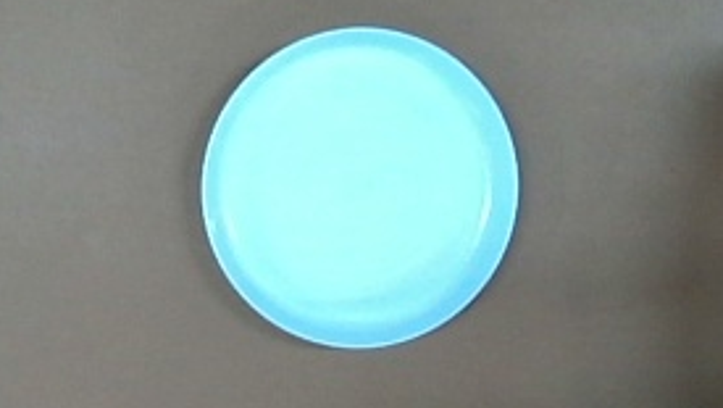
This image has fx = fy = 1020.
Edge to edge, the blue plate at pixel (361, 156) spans 18.4 cm.
